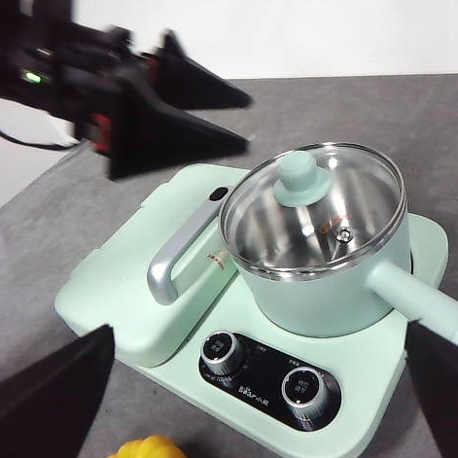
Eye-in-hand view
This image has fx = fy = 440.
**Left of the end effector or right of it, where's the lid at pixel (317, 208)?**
right

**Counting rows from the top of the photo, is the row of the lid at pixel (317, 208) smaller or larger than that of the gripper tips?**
smaller

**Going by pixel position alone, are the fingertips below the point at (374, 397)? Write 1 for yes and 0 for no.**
0

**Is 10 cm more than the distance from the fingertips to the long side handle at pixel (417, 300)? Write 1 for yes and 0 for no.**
0

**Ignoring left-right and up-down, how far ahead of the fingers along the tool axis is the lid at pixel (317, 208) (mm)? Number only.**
230

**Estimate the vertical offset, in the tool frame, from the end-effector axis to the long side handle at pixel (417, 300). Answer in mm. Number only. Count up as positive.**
-80

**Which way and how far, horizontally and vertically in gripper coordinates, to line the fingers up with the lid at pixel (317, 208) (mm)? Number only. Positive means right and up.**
46, -37

